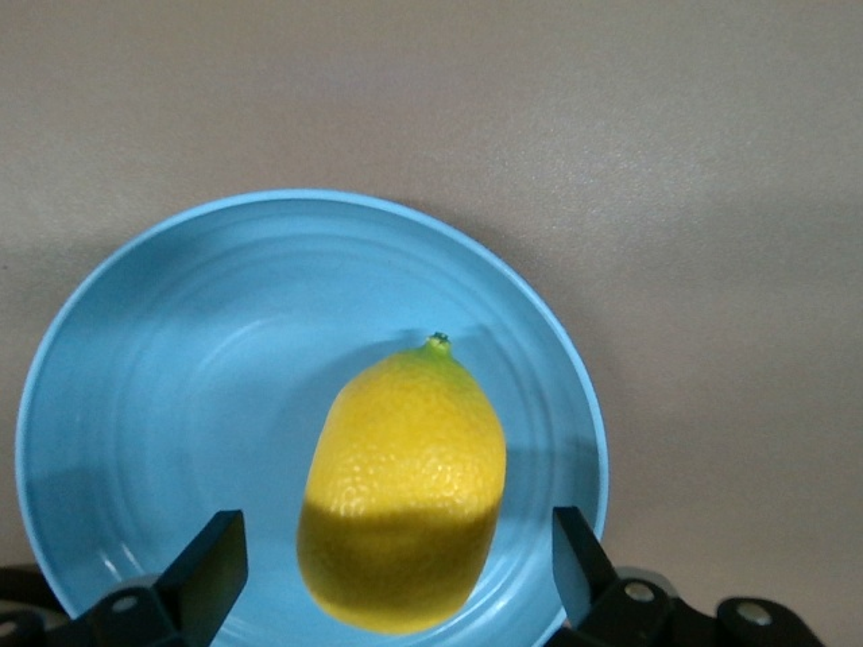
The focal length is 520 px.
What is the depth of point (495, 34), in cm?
17.6
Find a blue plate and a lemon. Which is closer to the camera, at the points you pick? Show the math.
Blue plate: at (190, 371), depth: about 18.9 cm
Lemon: at (409, 465), depth: about 13.9 cm
Depths: 13.9 < 18.9
Closer: lemon
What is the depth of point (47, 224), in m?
0.19
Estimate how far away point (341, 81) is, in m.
0.18
